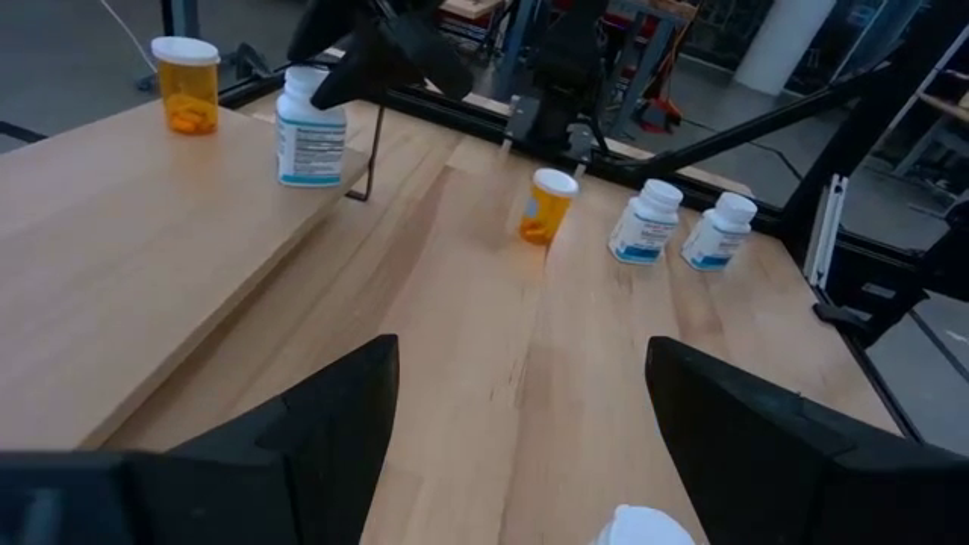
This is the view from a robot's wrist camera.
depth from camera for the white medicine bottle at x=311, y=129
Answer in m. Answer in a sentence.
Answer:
The distance between the lens and the white medicine bottle at x=311, y=129 is 0.363 meters.
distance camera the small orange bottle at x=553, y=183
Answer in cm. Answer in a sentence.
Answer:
The small orange bottle at x=553, y=183 has a depth from the camera of 48.6 centimeters.
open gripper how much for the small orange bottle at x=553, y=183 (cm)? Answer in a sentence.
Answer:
From the image, the width of the small orange bottle at x=553, y=183 is estimated at 3.8 centimeters.
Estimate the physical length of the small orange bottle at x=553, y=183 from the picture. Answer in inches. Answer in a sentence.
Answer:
At its longest, the small orange bottle at x=553, y=183 measures roughly 3.0 inches.
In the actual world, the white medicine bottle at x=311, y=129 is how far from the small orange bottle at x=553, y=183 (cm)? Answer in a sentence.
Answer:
The segment joining the white medicine bottle at x=311, y=129 and the small orange bottle at x=553, y=183 has a length of 23.2 centimeters.
